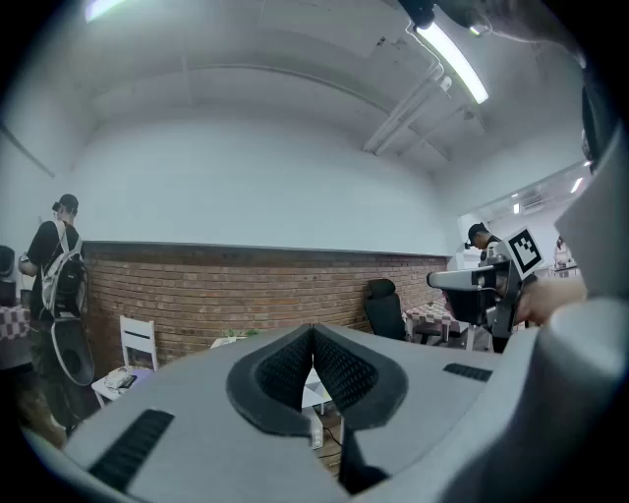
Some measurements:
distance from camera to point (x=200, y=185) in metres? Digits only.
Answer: 0.9
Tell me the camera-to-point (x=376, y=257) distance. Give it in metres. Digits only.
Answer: 1.6
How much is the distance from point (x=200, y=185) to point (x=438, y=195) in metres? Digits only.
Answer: 3.8
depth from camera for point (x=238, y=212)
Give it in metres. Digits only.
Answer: 1.0
